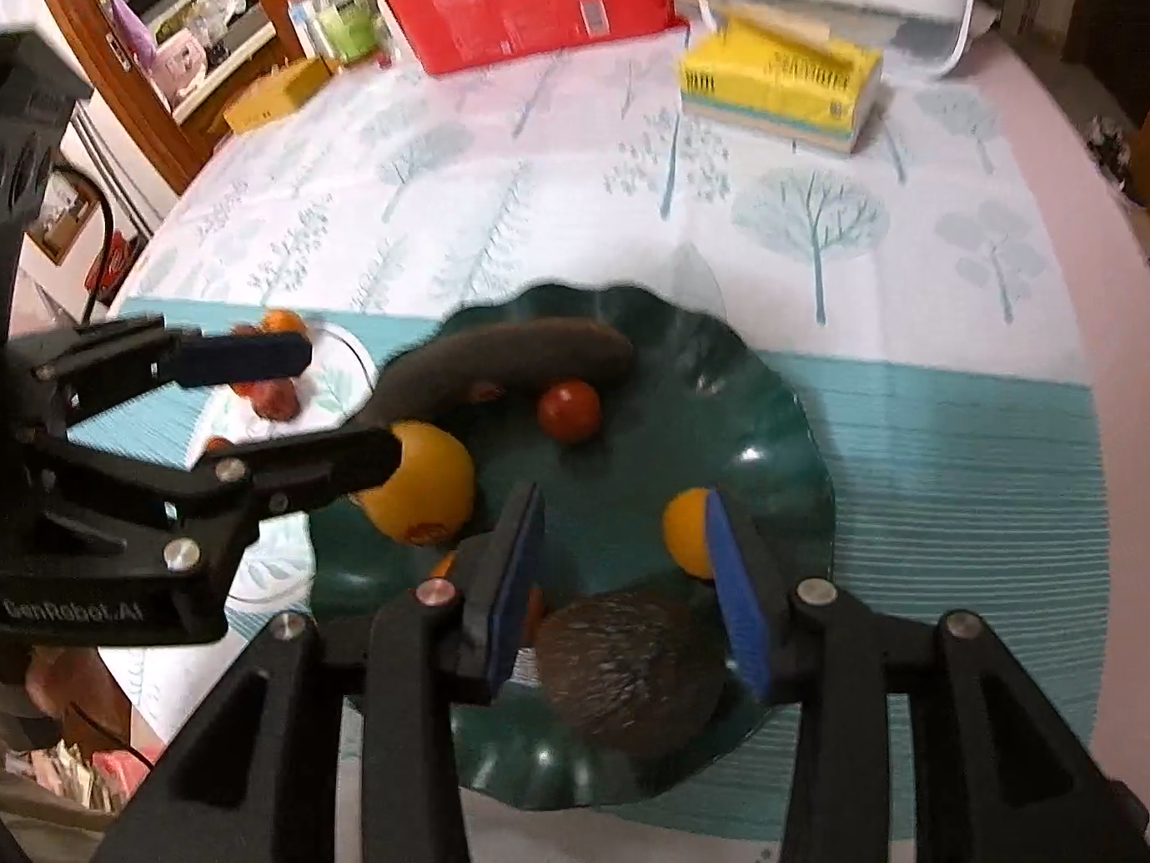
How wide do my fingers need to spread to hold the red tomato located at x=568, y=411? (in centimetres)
Approximately 2.9cm.
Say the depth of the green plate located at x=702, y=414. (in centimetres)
Approximately 22.5cm.
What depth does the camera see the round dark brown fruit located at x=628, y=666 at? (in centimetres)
Approximately 13.6cm.
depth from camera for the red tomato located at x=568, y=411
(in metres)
Approximately 0.219m.
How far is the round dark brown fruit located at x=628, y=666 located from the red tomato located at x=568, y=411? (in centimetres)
Approximately 11.3cm.
